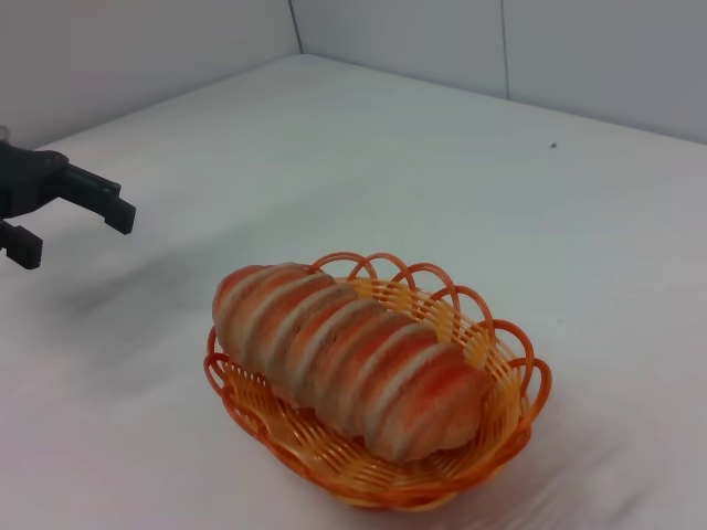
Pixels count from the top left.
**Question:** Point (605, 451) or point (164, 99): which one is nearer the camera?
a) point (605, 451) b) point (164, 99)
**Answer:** a)

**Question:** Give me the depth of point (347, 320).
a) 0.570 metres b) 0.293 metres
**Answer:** b)

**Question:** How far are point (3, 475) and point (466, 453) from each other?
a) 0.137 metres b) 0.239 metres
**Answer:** b)

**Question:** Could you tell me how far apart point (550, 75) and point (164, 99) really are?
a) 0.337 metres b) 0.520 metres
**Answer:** b)

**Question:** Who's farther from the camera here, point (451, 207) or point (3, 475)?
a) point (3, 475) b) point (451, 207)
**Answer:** b)

